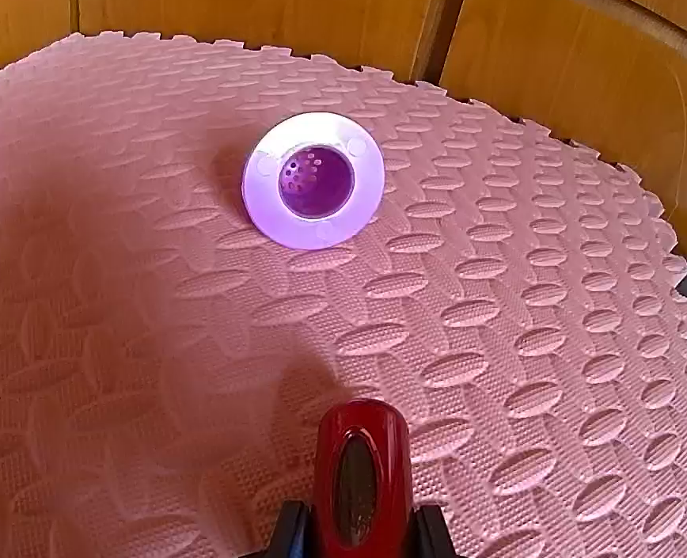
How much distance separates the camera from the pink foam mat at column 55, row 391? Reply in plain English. Maybe 13.5 cm.
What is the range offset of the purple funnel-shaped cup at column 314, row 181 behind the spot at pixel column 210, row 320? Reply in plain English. 3.1 cm behind.
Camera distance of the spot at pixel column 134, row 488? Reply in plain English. It's about 11.7 cm away.
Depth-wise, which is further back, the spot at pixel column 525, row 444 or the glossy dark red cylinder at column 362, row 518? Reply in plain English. It's the spot at pixel column 525, row 444.
